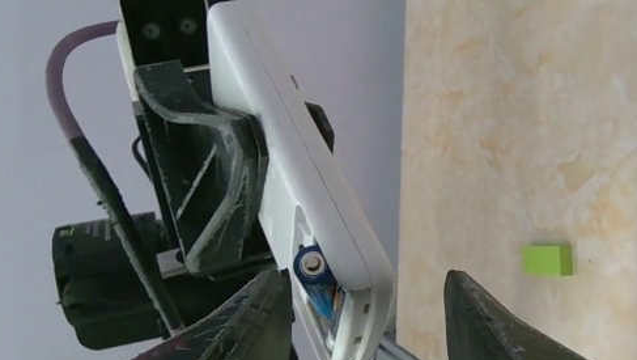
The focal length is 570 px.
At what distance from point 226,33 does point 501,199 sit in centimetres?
40.8

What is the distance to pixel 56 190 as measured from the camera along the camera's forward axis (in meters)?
0.688

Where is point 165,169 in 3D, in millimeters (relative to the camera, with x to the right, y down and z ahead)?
(-64, -4, 247)

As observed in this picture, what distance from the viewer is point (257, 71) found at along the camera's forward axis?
0.185 meters

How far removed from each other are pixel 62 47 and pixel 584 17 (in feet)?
1.233

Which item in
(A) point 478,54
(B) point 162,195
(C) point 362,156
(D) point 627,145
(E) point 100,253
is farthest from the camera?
(C) point 362,156

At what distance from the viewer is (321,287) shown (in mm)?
154

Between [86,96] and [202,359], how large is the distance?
0.667 metres

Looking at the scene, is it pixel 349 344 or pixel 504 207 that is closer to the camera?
pixel 349 344

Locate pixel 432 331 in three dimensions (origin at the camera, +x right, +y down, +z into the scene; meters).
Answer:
(0.138, 0.184, 0.667)

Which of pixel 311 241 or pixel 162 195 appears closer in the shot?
pixel 311 241

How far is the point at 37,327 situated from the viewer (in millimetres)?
689

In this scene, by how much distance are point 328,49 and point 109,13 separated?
271 millimetres

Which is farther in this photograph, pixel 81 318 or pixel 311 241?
pixel 81 318

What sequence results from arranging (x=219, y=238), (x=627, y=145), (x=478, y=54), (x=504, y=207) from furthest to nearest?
(x=478, y=54) → (x=504, y=207) → (x=627, y=145) → (x=219, y=238)

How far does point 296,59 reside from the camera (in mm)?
765

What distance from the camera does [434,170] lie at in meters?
0.668

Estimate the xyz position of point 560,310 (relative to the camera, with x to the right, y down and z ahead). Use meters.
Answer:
(0.206, 0.112, 0.459)

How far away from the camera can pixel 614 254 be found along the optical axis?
15.94 inches

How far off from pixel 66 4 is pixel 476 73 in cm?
47.1

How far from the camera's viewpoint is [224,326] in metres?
0.103

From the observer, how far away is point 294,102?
0.581 ft

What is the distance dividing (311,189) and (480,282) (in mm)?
464
